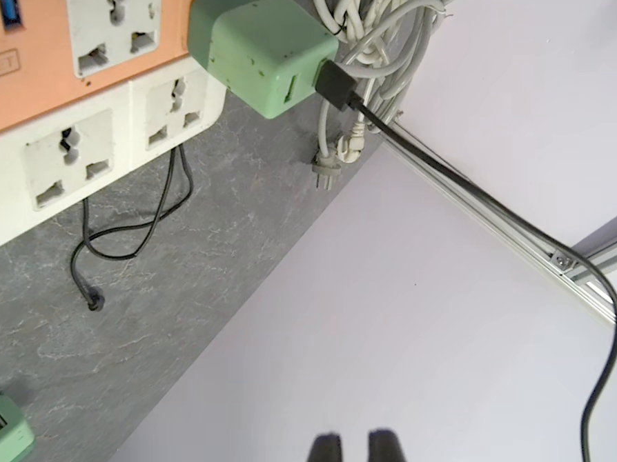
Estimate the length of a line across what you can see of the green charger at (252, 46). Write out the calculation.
Physical span ≈ 4.3 cm
Edges: (222, 83), (293, 0)
Apparent span = √((293 - 222)² + (83 - 0)²) = 109 px
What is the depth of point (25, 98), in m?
0.14
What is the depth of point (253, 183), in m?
0.42
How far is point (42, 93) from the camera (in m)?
0.14
